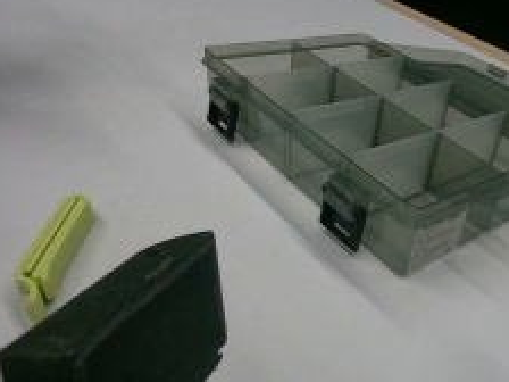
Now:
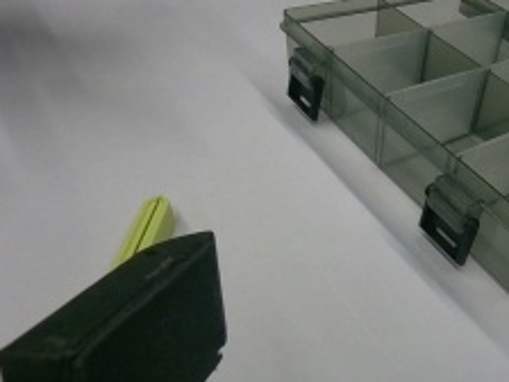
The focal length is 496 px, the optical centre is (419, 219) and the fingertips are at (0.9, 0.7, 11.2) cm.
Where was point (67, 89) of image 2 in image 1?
out of view
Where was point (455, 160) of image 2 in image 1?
[347, 161]
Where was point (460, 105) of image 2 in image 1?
[360, 127]
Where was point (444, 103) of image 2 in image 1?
[346, 124]
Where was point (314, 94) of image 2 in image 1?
[230, 117]
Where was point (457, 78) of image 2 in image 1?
[356, 103]
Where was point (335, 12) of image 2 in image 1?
[252, 52]
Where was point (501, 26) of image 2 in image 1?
[400, 67]
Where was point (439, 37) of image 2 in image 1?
[343, 72]
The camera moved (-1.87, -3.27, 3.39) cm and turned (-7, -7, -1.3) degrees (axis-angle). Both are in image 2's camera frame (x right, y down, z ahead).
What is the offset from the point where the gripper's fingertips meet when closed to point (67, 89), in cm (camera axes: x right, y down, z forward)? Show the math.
Same point in image 1: out of view, so can't triangulate
Estimated depth ≈ 26.2 cm
Right of the camera ≈ -18.8 cm
Down from the camera ≈ -6.9 cm
From the fingertips = (right, down, depth) - fingertips = (-18.8, -6.9, 26.2) - (0.9, 0.7, 11.2) = (-19.7, -7.6, 15.0) cm
Between the fingers? no
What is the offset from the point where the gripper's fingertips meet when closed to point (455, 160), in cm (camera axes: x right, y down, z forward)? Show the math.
Same point in image 1: (347, 161)
Lens distortion: small
Corrected for the turn = (347, 161) rotated by (7, 7, 1.3) degrees = (409, 98)
Shift in y = 98 - 160 = -62 px
Pixels from centre = 98 - 219 = -121 px
Depth = (focal length × move down - pixels from centre × move ahead) / shift = (496 × (-3.27) - (-121) × 3.39) / (-62) = (-1621.92 - (-410.19)) / (-62) = -1211.73 / (-62) = 19.5 cm
Right of the camera = (x - centre x) × depth / focal length = (455 - 419) × 19.5 / 496 = 1.4 cm
Down from the camera = (y - centre y) × depth / focal length = (160 - 219) × 19.5 / 496 = -2.3 cm
From the fingertips = (right, down, depth) - fingertips = (1.4, -2.3, 19.5) - (0.9, 0.7, 11.2) = (0.5, -3.0, 8.3) cm
Between the fingers? no
